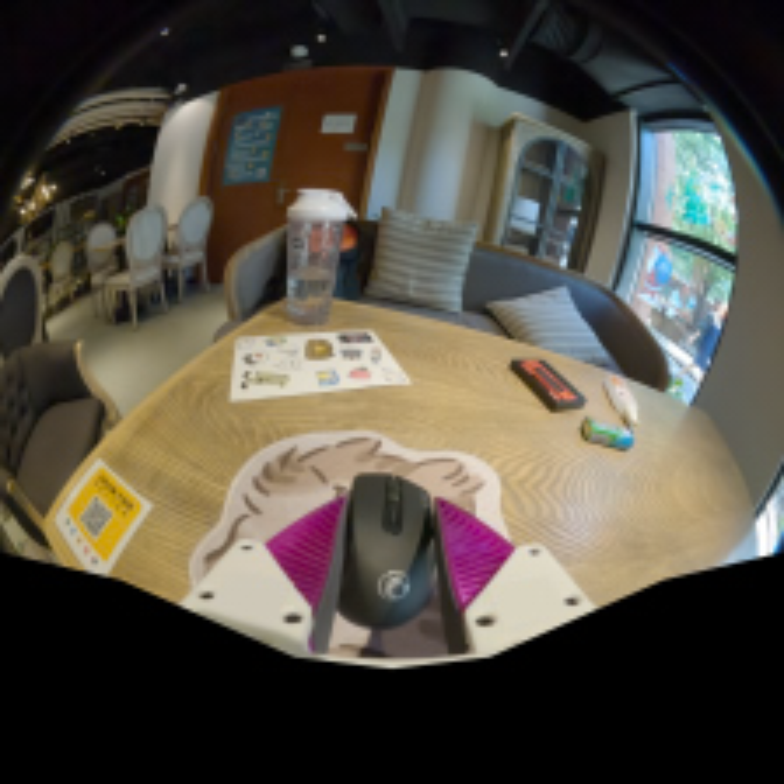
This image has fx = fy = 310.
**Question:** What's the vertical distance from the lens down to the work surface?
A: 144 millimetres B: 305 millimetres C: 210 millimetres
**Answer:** C

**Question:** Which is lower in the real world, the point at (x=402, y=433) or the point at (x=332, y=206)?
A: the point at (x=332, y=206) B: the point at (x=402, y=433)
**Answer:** B

